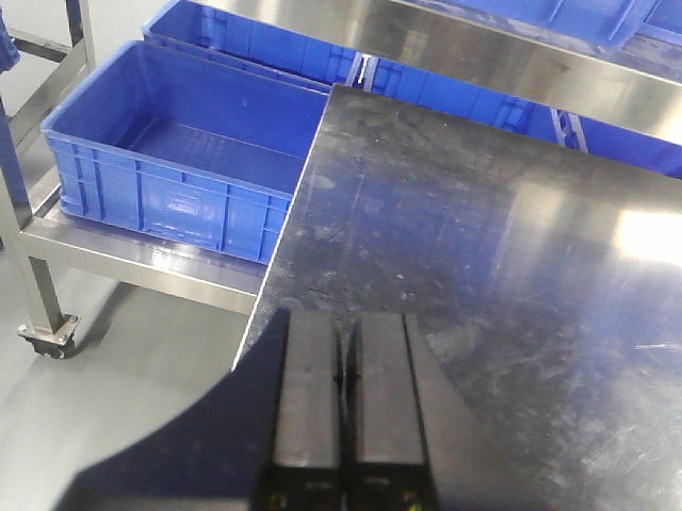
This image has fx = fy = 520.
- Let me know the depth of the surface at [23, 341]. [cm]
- Somewhere near 104.4 cm.
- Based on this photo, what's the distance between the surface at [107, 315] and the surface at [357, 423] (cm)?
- Looks like 115.1 cm.
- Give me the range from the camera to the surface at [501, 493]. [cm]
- It's roughly 6.5 cm from the lens.
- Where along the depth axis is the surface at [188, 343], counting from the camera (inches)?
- 43.7 in or so.
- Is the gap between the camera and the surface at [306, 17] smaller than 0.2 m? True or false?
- false
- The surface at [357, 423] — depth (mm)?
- The depth is 82 mm.
